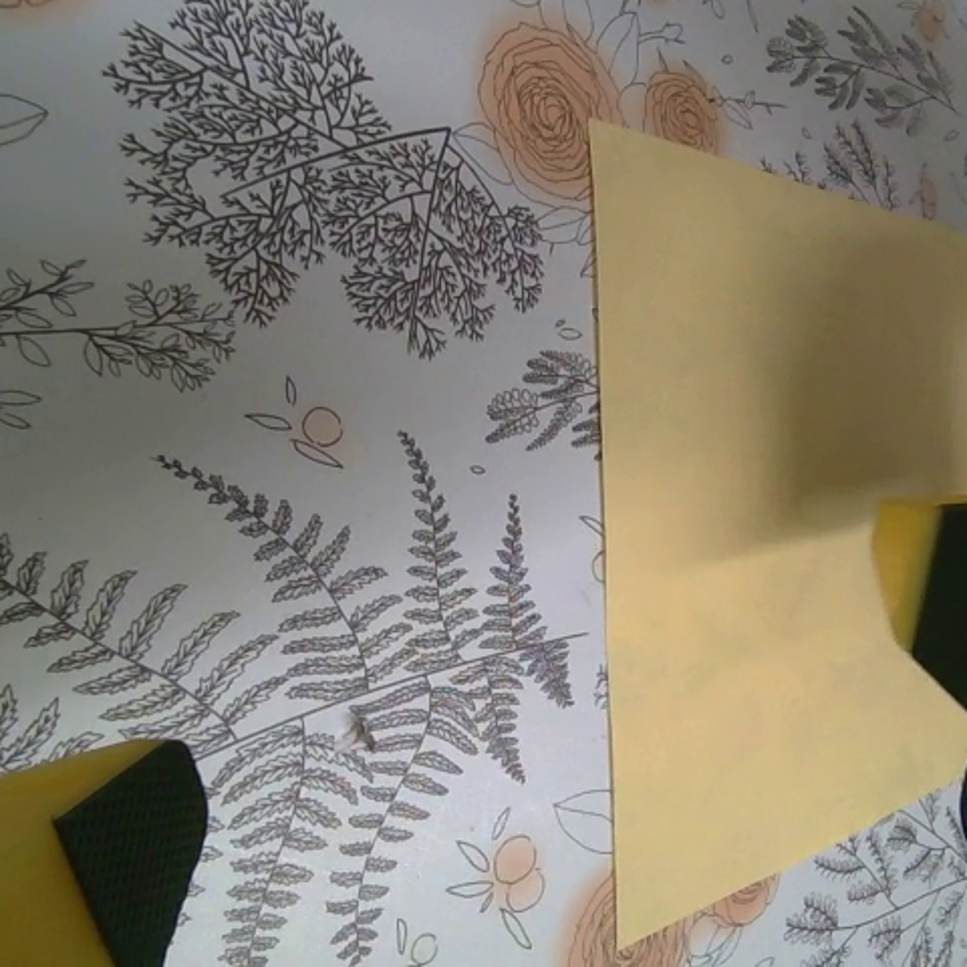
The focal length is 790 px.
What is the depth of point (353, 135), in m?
0.149
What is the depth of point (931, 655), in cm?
17.4
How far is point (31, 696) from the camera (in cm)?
11.7
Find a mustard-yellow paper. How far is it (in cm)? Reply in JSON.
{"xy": [796, 333], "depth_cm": 22.7}
